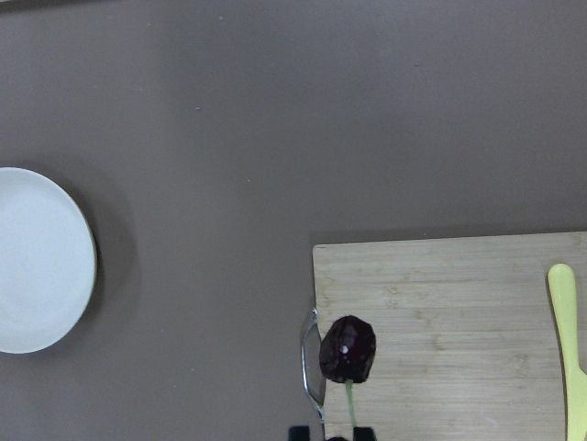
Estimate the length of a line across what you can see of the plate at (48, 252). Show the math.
Actual size ≈ 17.7 cm
Edges: (48, 178), (48, 345)
Apparent size = 345 - 178 = 167 px
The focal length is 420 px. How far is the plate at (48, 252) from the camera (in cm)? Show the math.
Depth = focal length × actual size / apparent size = 420 × 17.7 / 167 = 44.5 cm
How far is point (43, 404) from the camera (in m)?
0.478
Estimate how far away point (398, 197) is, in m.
0.414
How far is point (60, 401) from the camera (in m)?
0.475
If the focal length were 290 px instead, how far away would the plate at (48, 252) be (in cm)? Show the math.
Depth = focal length × actual size / apparent size = 290 × 17.7 / 167 = 30.7 cm
